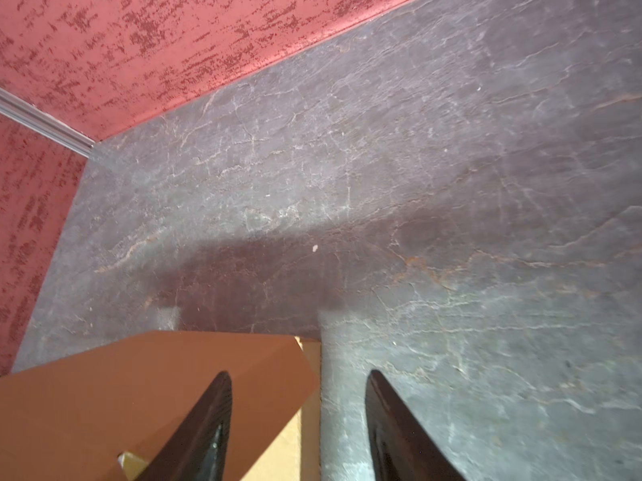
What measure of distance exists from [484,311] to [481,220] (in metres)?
0.068

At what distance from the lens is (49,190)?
599 mm

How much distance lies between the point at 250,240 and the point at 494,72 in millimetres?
294

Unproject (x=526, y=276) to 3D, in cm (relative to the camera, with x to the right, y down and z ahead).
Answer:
(14.6, 2.4, 21.1)

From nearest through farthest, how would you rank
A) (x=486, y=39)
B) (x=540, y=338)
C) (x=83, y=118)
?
(x=540, y=338) → (x=486, y=39) → (x=83, y=118)

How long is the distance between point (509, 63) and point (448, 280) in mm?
195

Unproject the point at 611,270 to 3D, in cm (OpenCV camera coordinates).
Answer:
(18.6, 1.8, 19.5)

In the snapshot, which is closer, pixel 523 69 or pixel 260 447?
pixel 260 447

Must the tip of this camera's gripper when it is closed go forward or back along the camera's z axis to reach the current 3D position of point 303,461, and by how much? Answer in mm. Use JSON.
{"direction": "forward", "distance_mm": 112}

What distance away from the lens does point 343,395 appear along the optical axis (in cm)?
23.7

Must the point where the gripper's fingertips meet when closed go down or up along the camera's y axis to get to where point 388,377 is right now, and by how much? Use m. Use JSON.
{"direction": "down", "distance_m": 0.055}

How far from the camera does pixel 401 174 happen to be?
27.1cm

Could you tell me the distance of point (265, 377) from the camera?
16.6 cm

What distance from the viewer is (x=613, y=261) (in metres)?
0.196

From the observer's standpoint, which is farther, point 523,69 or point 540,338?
point 523,69

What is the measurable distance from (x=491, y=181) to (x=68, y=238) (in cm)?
76.3

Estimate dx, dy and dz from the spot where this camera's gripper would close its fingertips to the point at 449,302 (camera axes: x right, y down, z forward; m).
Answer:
(0.110, -0.003, 0.131)

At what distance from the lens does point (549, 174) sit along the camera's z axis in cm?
22.3

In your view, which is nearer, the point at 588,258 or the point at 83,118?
the point at 588,258

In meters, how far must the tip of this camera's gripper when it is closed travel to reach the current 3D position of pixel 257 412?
0.067

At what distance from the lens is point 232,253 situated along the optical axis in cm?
33.3

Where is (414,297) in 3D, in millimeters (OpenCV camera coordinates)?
(76, 44, 236)

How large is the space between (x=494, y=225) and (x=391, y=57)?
0.212 m

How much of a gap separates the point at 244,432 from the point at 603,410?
20.8 cm

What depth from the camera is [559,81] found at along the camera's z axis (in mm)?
238

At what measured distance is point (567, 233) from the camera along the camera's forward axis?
0.686 ft

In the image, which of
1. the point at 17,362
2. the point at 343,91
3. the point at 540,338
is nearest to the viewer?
the point at 540,338
